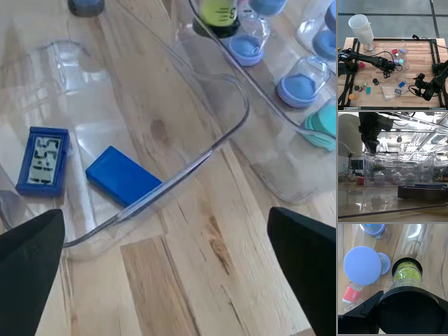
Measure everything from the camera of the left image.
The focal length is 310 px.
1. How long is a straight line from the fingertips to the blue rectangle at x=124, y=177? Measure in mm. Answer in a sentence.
The blue rectangle at x=124, y=177 lies roughly 152 millimeters from the fingertips.
